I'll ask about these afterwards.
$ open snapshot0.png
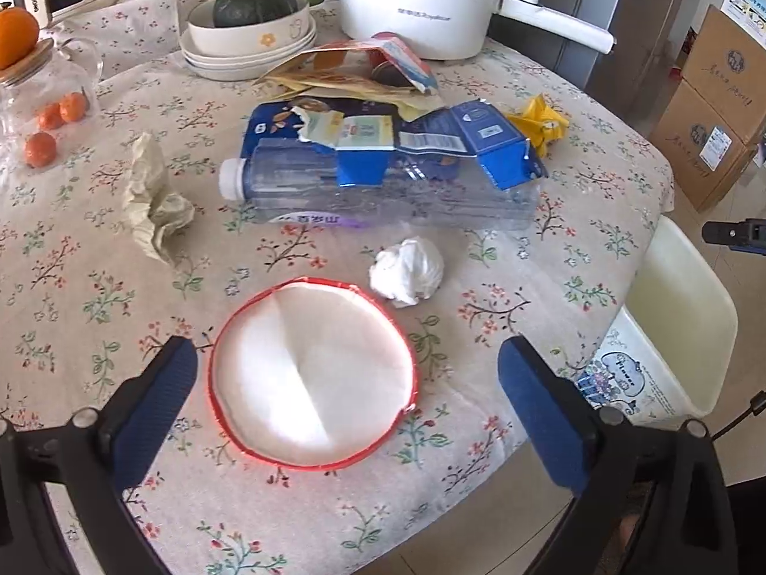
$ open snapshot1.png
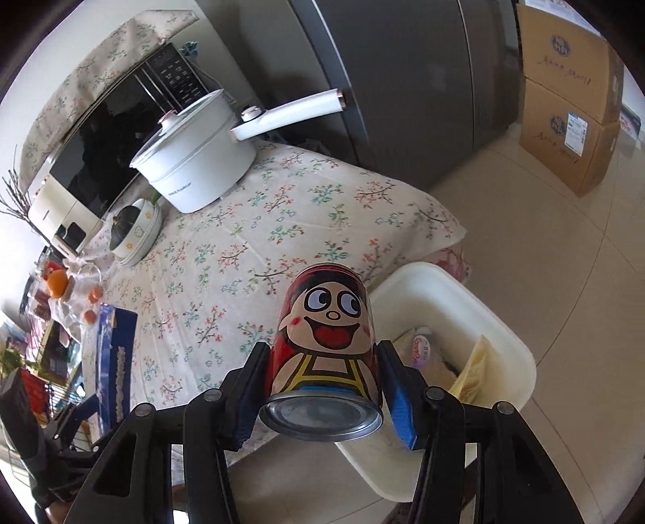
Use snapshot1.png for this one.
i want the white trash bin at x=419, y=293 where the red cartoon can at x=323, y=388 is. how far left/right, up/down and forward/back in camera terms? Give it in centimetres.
Left 13.2 cm, down 2.2 cm, back 24.5 cm.
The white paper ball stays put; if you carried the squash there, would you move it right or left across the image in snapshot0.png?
Right.
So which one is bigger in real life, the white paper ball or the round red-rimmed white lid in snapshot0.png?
The round red-rimmed white lid.
